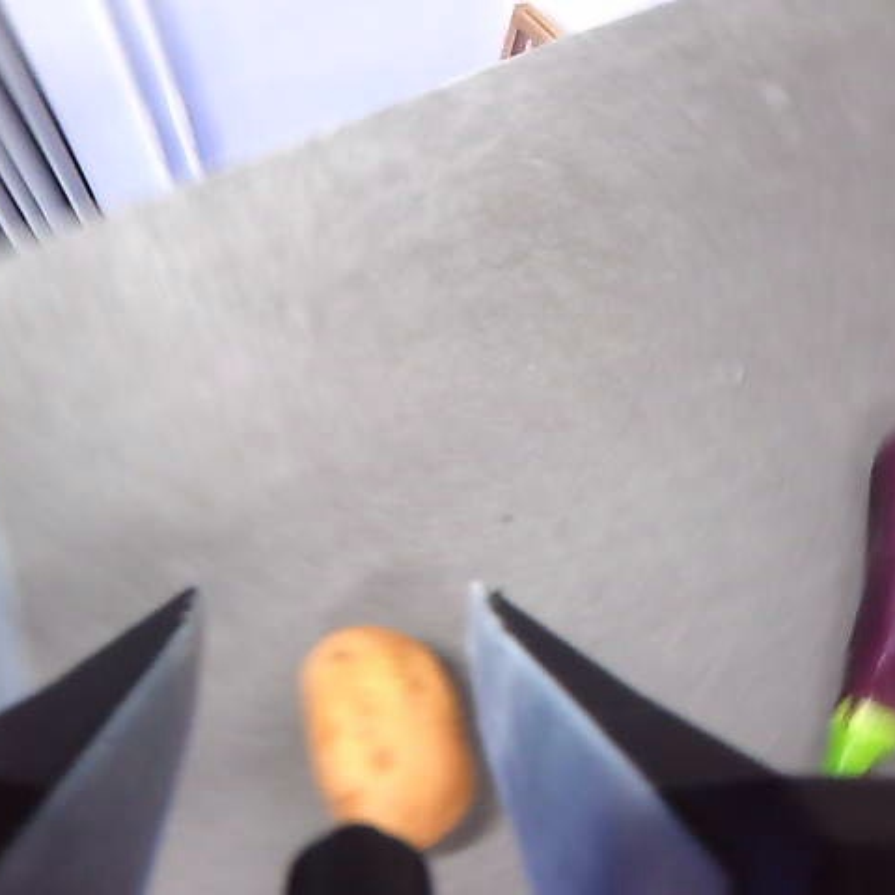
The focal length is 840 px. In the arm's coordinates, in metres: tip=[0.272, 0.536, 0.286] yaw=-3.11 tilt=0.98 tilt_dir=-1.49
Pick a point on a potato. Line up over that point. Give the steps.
Potato: pixel (386, 731)
Where the gripper would land: (388, 873)
Error right in the picture ~ 0.001 m
Error up in the picture ~ 0.044 m
Picture right, in the arm's axes = (cos(yaw), sin(yaw)) = (cos(-3.11), sin(-3.11)) = (-1.000, -0.032)
Picture up, in the arm's axes = (-sin(yaw), cos(yaw)) = (0.032, -1.000)
Move = error right * picture right + error up * picture up = 0.001 * (-1.000, -0.032) + 0.044 * (0.032, -1.000) = (0.000, -0.044) m
Target = tip + move = (0.272, 0.536) + (0.000, -0.044) = (0.272, 0.492) m
Distance to move = sqrt(0.000**2 + (-0.044)**2) = 0.044 m
Lined up already (within 0.02 m)? 0.044 >= 0.02, so no
